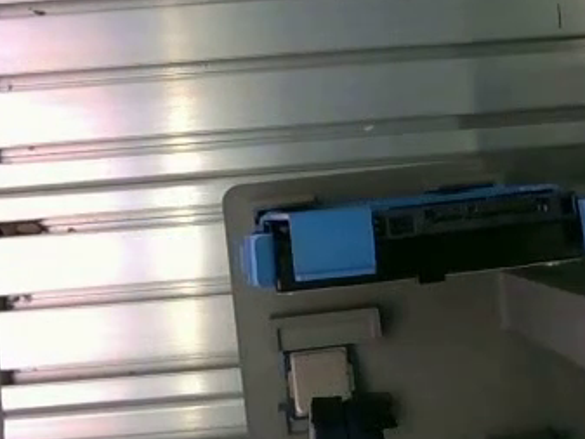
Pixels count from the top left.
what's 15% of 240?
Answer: 36
Find the depth of the point at x=427, y=235. [millimeters] Number only.
Answer: 223
Can you tell how far the spot at x=290, y=45 is from the camera? [millimeters] Number only.
Answer: 376
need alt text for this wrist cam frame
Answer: A grey fixture holding a blue and black part and a small square silver piece.
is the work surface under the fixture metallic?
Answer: Yes, it looks like shiny bare metal.
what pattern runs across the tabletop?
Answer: parallel straight grooves
Estimate the camera's range to the spot at x=91, y=42. [millimeters] Number only.
Answer: 375
